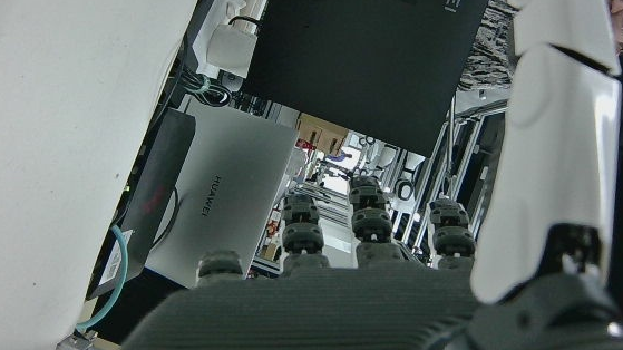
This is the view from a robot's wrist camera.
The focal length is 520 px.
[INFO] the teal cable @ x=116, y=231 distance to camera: 63 centimeters.
